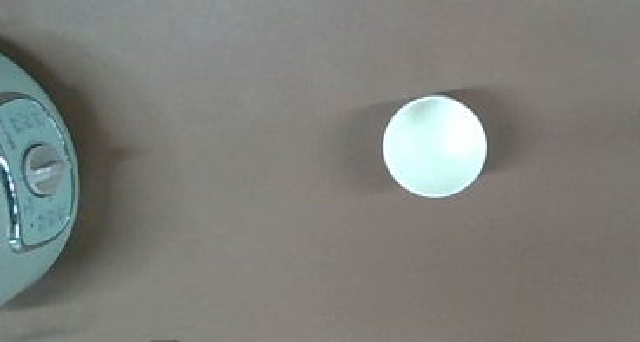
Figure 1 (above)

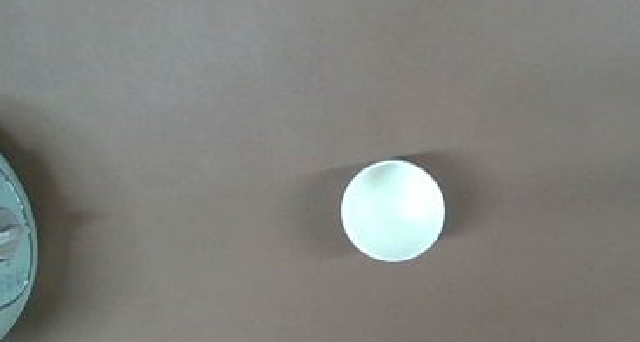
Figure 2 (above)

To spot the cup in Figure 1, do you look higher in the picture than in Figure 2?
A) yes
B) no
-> A
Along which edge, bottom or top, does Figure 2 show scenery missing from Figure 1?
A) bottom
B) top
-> B
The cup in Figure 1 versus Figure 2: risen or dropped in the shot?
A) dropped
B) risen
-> B
